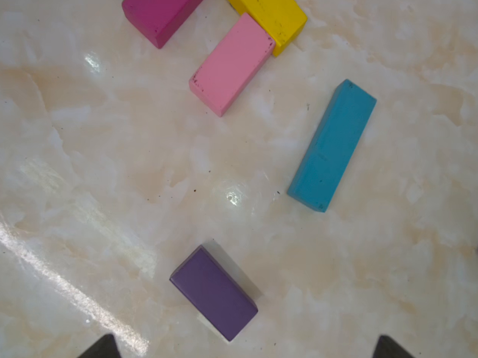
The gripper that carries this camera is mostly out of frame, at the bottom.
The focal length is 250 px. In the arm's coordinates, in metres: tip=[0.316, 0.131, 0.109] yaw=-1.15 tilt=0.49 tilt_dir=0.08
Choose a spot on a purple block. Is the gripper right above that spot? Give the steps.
Purple block: pixel (212, 291)
Going straight down, the gripper lands at: (229, 288)
Error right in the picture ≈ -0.012 m
Error up in the picture ≈ -0.002 m
Picture right, in the arm's axes = (cos(yaw), sin(yaw)) = (cos(-1.15), sin(-1.15)) = (0.408, -0.913)
Picture up, in the arm's axes = (-sin(yaw), cos(yaw)) = (0.913, 0.408)
Move = error right · picture right + error up · picture up = -0.012 · (0.408, -0.913) + (-0.002) · (0.913, 0.408) = (-0.007, 0.010) m
Goal = tip + move = (0.316, 0.131) + (-0.007, 0.010) = (0.309, 0.141) m
Distance to move = √((-0.007)² + 0.010²) = 0.012 m
Lined up (within 0.02 m)? 0.012 < 0.02, so yes
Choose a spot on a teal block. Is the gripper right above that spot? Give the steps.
Teal block: pixel (332, 145)
Going straight down, the gripper lands at: (229, 288)
Error right in the picture ≈ 0.075 m
Error up in the picture ≈ 0.098 m
Picture right, in the arm's axes = (cos(yaw), sin(yaw)) = (cos(-1.15), sin(-1.15)) = (0.408, -0.913)
Picture up, in the arm's axes = (-sin(yaw), cos(yaw)) = (0.913, 0.408)
Move = error right · picture right + error up · picture up = 0.075 · (0.408, -0.913) + 0.098 · (0.913, 0.408) = (0.120, -0.028) m
Goal = tip + move = (0.316, 0.131) + (0.120, -0.028) = (0.436, 0.103) m
Distance to move = √(0.120² + (-0.028)²) = 0.123 m
Lined up (within 0.02 m)? 0.123 ≥ 0.02, so no
